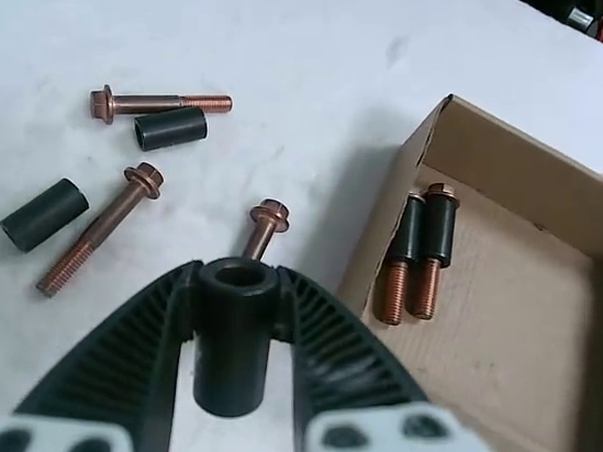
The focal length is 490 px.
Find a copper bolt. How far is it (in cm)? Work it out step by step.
Position in the image: (271, 214)
Edges: (263, 253), (273, 199)
Size in pixels = √((273 - 263)² + (253 - 199)²) = 55 px
True size ≈ 2.8 cm
Depth = focal length · true size / size in pixels = 490 · 2.8 / 55 = 24.9 cm
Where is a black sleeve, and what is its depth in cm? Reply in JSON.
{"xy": [231, 343], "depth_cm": 11.9}
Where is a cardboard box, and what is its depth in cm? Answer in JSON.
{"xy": [516, 165], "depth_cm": 26.7}
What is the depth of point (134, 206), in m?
0.235
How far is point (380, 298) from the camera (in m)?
0.245
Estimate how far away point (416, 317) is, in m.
0.246
